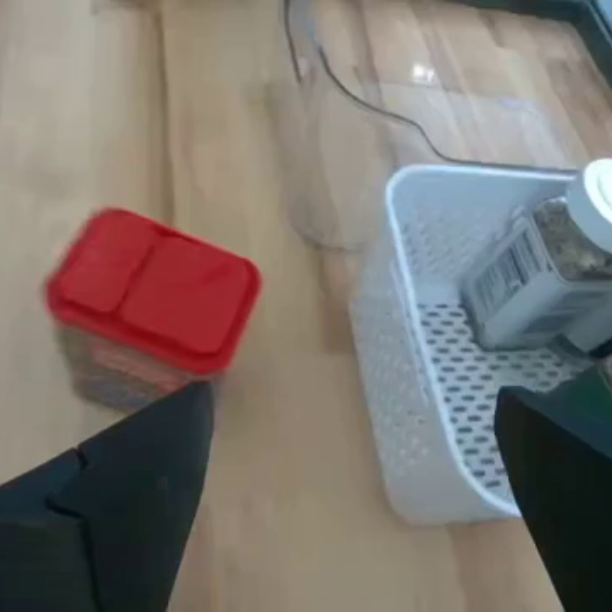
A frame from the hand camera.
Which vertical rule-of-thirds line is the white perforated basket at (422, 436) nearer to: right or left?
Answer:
right
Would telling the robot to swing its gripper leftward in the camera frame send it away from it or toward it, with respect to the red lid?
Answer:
toward it
